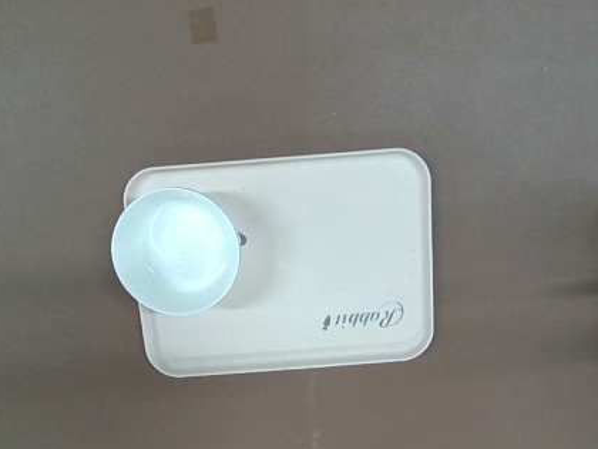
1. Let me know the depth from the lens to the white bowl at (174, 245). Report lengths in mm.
Around 553 millimetres.
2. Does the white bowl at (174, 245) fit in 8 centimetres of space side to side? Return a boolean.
False
